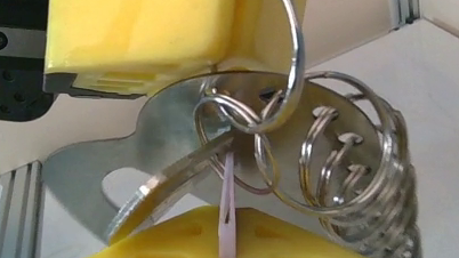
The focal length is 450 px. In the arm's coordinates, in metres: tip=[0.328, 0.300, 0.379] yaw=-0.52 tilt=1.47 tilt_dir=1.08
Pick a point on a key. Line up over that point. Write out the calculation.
Key: pixel (227, 220)
Spot straight below the gripper: (231, 229)
Offset right in the image ~ 0.004 m
Offset up in the image ~ -0.013 m
Image right, in the arm's axes = (cos(yaw), sin(yaw)) = (cos(-0.52), sin(-0.52)) = (0.868, -0.497)
Image up, in the arm's axes = (-sin(yaw), cos(yaw)) = (0.497, 0.868)
Move = offset right * image right + offset up * image up = 0.004 * (0.868, -0.497) + (-0.013) * (0.497, 0.868) = (-0.003, -0.013) m
Target = tip + move = (0.328, 0.300) + (-0.003, -0.013) = (0.325, 0.287) m
Distance to move = sqrt((-0.003)**2 + (-0.013)**2) = 0.013 m
Lined up to begin with (within 0.02 m)? 0.013 < 0.02, so yes
